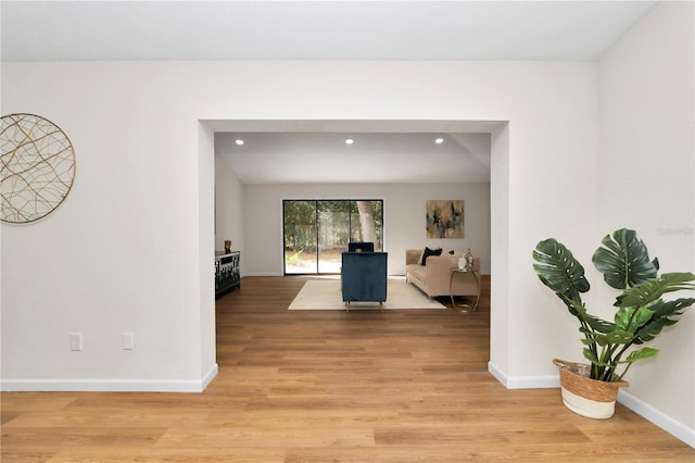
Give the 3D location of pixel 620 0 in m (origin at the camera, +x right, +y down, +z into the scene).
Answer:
(1.61, -1.36, 1.92)

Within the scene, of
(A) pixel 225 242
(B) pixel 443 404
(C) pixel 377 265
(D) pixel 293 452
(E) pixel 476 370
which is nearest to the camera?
(D) pixel 293 452

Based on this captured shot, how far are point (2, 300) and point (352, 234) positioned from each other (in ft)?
23.8

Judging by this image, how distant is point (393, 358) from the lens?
307 cm

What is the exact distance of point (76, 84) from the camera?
242 cm

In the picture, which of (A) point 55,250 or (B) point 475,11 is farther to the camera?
(A) point 55,250

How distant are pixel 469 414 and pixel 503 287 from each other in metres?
0.98

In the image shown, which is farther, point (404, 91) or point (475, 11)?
point (404, 91)

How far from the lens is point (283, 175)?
27.6 feet

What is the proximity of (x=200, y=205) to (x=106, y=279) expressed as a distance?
2.92ft

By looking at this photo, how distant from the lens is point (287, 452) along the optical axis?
69.4 inches

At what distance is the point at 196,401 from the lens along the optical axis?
7.54 ft

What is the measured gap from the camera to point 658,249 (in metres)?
1.98

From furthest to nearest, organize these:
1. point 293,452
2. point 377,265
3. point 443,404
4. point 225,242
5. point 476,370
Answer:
point 225,242 > point 377,265 > point 476,370 > point 443,404 > point 293,452

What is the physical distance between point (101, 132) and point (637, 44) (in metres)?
3.73

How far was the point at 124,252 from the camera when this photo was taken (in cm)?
244

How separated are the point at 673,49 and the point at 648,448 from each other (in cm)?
223

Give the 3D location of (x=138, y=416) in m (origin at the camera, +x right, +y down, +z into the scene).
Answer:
(-1.35, 1.20, 2.11)

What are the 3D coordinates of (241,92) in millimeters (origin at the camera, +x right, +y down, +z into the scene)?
(-794, -1039, 2449)

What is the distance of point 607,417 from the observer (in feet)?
6.75

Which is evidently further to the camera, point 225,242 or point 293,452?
point 225,242

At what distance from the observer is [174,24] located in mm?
2076

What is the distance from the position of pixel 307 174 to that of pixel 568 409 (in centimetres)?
717
